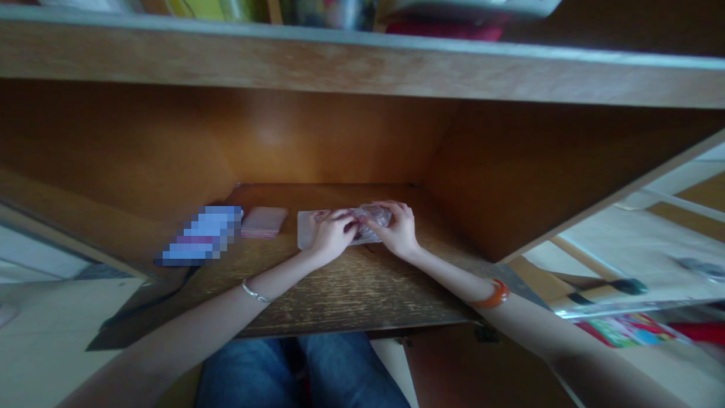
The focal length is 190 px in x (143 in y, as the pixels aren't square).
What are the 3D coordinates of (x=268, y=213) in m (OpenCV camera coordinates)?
(-0.216, 0.029, 0.407)

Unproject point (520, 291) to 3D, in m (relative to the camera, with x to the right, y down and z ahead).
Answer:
(0.247, 0.183, 0.322)

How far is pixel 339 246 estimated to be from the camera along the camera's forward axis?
0.305 m

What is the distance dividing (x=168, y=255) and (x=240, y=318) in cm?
17.3

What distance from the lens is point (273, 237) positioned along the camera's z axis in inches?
13.81

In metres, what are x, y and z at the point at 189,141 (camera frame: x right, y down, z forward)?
(-0.325, -0.155, 0.319)

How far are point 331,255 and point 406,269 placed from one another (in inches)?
5.44

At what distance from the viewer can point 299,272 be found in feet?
0.862

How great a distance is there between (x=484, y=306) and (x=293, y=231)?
341 millimetres

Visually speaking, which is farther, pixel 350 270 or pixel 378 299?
pixel 350 270

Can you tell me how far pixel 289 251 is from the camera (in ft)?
1.089

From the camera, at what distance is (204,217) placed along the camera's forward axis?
0.311 meters

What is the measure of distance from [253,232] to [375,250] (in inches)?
9.58

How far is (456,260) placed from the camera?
36.9 cm

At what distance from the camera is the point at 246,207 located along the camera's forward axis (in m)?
0.426

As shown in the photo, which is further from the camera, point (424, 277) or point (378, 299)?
point (424, 277)

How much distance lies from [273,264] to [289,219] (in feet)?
0.447

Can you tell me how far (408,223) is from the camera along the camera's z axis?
1.039 feet

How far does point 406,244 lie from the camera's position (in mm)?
302

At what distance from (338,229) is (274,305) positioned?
0.168 meters
